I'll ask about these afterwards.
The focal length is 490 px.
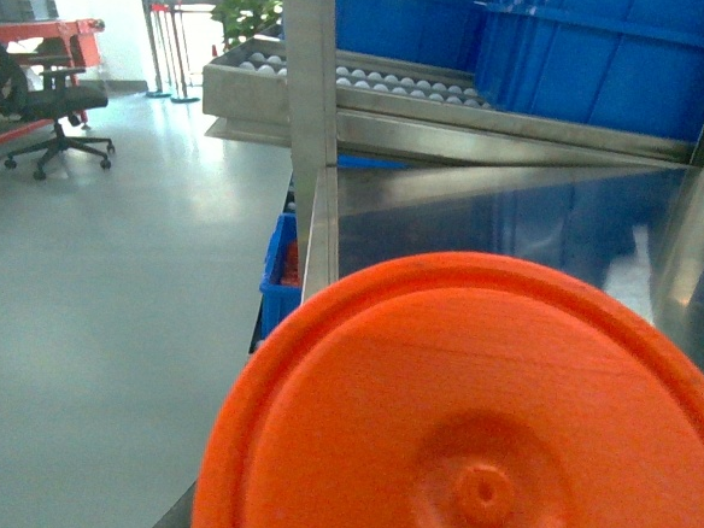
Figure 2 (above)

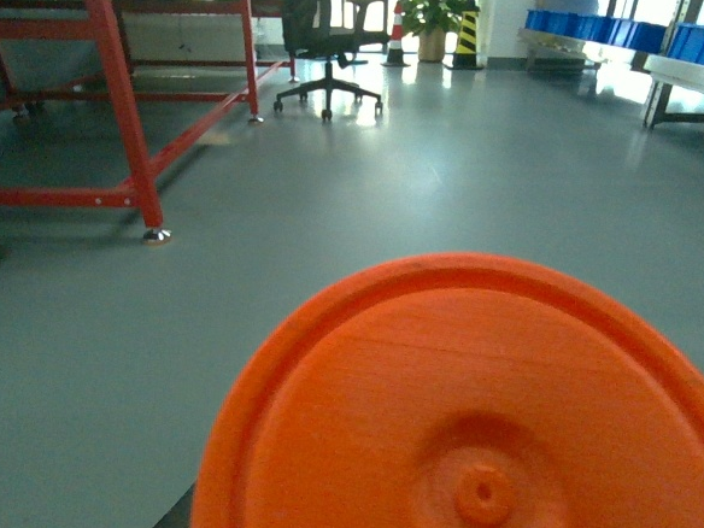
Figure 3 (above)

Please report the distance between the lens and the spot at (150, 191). 135.8 centimetres
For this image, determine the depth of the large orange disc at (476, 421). 7.9 centimetres
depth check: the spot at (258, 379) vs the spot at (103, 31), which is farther The spot at (103, 31)
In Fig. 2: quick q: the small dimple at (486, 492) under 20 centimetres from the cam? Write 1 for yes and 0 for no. 1
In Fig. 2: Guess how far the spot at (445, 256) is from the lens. 8.4 centimetres
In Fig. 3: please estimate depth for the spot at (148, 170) 134.0 centimetres
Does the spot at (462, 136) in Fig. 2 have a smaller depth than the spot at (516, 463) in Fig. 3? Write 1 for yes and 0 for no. 0
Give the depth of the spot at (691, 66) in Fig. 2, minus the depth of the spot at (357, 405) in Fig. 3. 66.3 centimetres
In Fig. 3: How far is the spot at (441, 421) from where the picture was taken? 7.9 centimetres
